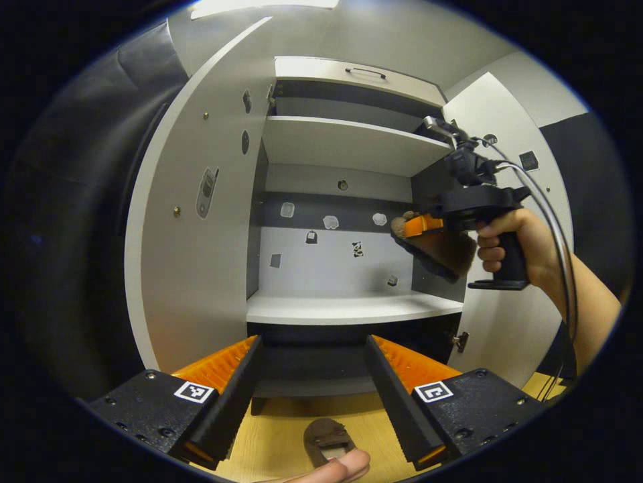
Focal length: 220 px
The front-to-back separation from pixel 198,367 back to pixel 438,190 is 44.9 centimetres.
Pixel 161,237 lies at roughly 10.5 centimetres from the camera.
Of pixel 266,153 and pixel 360,85, the shallower in depth is pixel 360,85.
The range from the camera to pixel 341,367 is 43.8 centimetres.
Relative to the camera, pixel 232,245 sits at a depth of 26.4 centimetres.
As the crow flies, pixel 232,245 to pixel 266,153 is 41.8 centimetres.
The real-world distance between pixel 198,367 and pixel 341,367 is approximately 46.4 centimetres.
